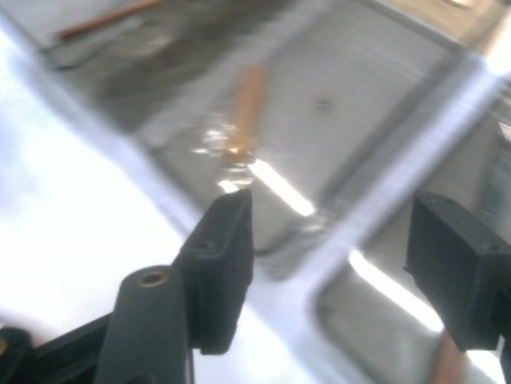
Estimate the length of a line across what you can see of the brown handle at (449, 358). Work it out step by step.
Actual size ~ 1.7 cm
Edges: (436, 358), (466, 360)
Size in the image = sqrt((466 - 436)**2 + (360 - 358)**2) = 30 px
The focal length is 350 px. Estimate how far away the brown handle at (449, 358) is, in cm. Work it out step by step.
Distance = focal length * actual size / size in the image = 350 * 1.7 / 30 = 19.8 cm
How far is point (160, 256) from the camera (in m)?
0.244
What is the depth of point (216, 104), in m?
0.293
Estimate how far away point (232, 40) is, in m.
0.325
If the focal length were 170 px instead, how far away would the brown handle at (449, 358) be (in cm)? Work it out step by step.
Distance = focal length * actual size / size in the image = 170 * 1.7 / 30 = 9.6 cm
